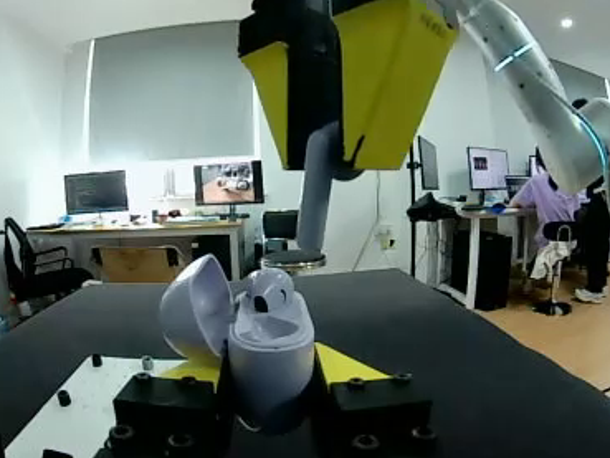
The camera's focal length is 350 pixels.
| Euclidean point (x=490, y=187)–the case at (x=258, y=338) (feet) | 9 |
| measured depth of point (x=445, y=104) (feet) | 9 |
| point (x=400, y=50) → point (x=389, y=212) length (feet) | 10 |
| point (x=490, y=187) depth (feet) | 8 |
| point (x=60, y=37) vs the case at (x=258, y=338) depth delta (feet) | 7 |
| point (x=389, y=212) camera distance (feet) | 10 |
| point (x=17, y=267) camera range (feet) | 6 |
| far object point (x=230, y=222) vs point (x=400, y=50) | point (x=230, y=222) |
